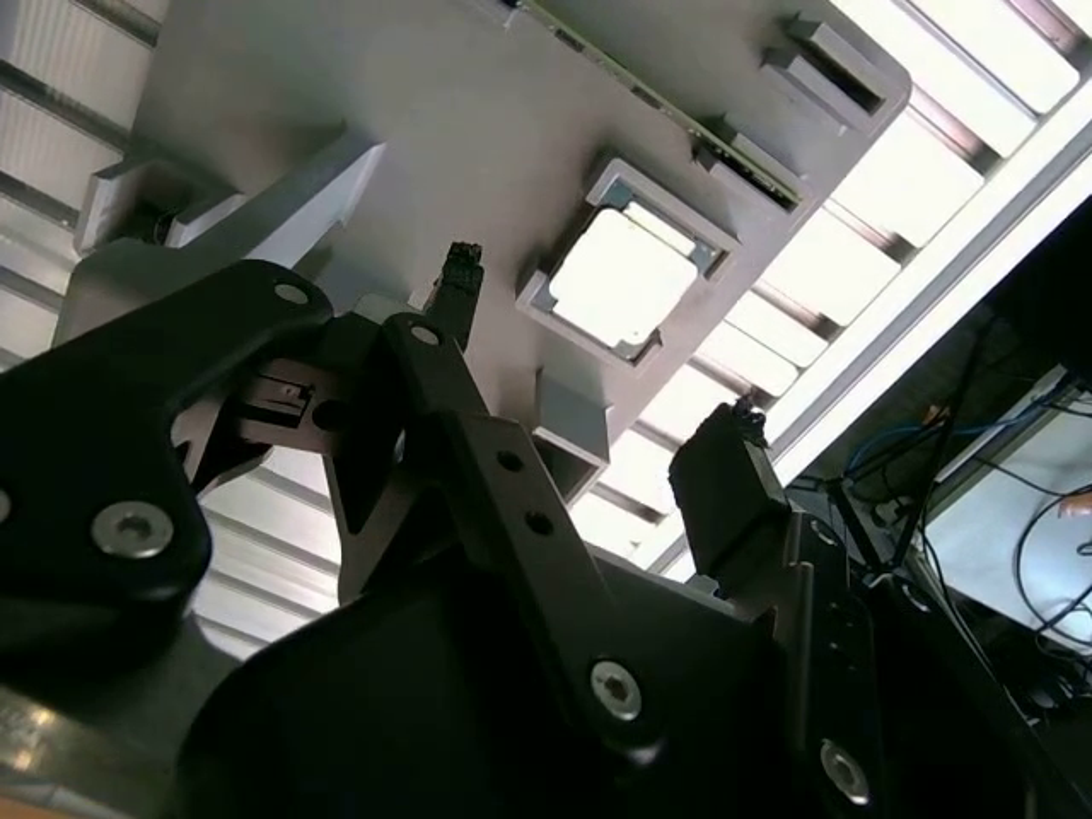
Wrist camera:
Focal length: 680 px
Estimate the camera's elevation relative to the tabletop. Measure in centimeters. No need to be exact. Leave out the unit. 25
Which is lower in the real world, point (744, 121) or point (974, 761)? point (744, 121)
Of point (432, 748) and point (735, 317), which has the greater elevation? point (432, 748)
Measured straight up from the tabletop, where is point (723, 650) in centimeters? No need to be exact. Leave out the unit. 19
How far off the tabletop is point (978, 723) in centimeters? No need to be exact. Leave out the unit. 20
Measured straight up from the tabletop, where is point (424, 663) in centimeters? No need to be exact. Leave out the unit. 21
